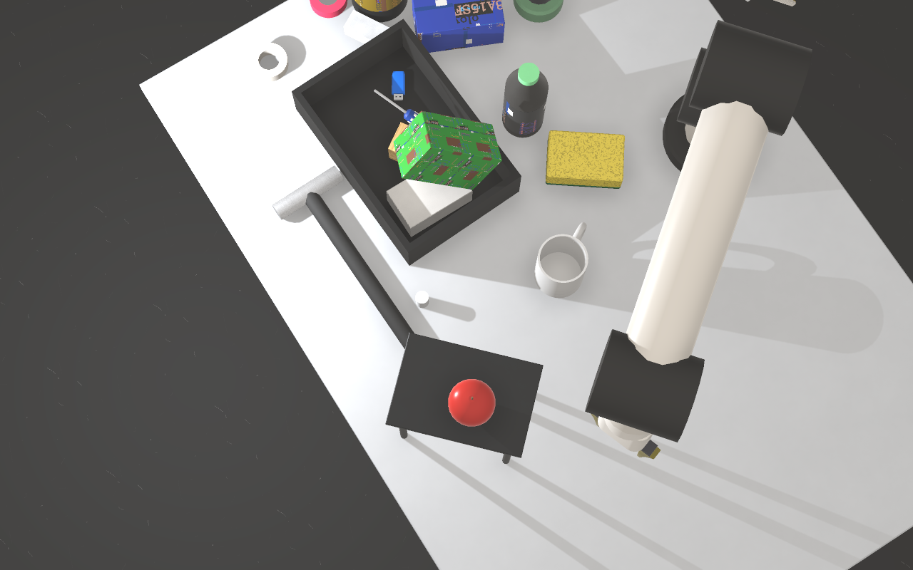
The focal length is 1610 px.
(1) Tell me how far into the scene the box at x=425, y=203 sits, measured from the camera.
Solution: About 2.34 m.
(2) How much is the distance from the bottle at x=524, y=100 to the box at x=425, y=203?
Solution: About 0.21 m.
(3) How wide is the roll of tape at x=266, y=51, for grasping purposes?
Solution: About 0.06 m.
(4) Would a ruler show the sponge at x=585, y=159 as wider than 0.16 m?
Solution: No.
(5) Estimate the physical length of the sponge at x=585, y=159 from the picture.
Solution: About 0.11 m.
(6) camera to the roll of tape at x=266, y=51 distance pls
Solution: About 2.44 m.
